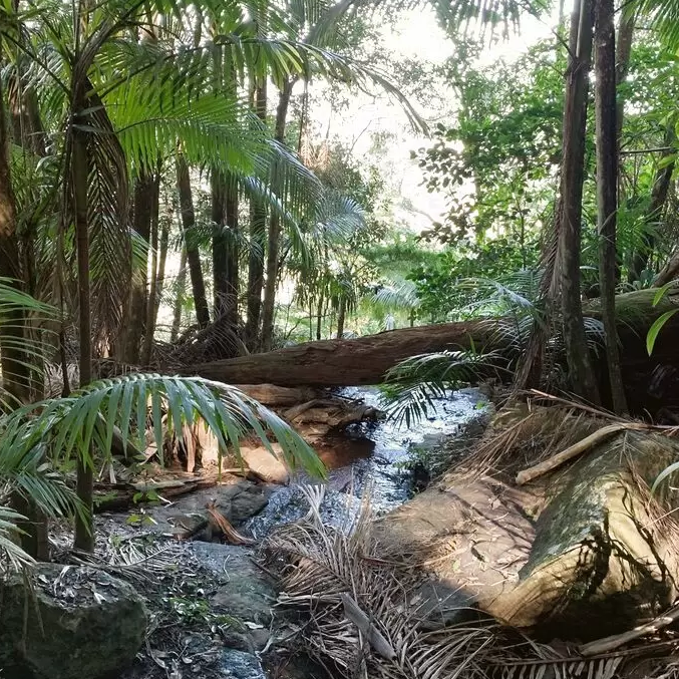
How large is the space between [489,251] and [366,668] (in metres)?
4.18

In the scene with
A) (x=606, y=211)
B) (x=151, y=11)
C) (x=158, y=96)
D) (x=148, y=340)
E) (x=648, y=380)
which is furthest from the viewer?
(x=148, y=340)

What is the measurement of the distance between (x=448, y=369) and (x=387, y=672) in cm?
206

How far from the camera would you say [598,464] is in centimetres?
254

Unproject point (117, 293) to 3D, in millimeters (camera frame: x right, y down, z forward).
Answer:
(-916, -192, 2503)

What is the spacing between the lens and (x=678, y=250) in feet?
13.6

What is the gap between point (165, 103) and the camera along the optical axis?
2631 mm

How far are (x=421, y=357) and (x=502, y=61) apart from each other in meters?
4.55

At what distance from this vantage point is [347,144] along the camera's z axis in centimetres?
864

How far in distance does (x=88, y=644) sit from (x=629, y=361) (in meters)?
3.46

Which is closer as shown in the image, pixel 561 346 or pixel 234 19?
pixel 234 19

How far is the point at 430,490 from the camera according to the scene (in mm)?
3210

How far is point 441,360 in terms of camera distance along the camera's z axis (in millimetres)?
4121

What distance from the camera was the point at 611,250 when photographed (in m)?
3.06

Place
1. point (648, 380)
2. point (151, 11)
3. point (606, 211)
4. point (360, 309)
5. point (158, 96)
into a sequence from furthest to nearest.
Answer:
1. point (360, 309)
2. point (648, 380)
3. point (606, 211)
4. point (158, 96)
5. point (151, 11)

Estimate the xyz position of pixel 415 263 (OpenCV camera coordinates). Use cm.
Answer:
(110, -110, 868)

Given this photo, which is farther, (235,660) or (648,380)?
(648,380)

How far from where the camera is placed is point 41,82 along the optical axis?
262 cm

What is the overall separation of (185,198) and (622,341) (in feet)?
14.4

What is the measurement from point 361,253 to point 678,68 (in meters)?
6.36

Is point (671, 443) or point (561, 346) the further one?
point (561, 346)

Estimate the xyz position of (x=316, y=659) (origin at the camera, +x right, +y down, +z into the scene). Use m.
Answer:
(-0.09, 1.19, 2.29)

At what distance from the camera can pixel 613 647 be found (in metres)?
2.00
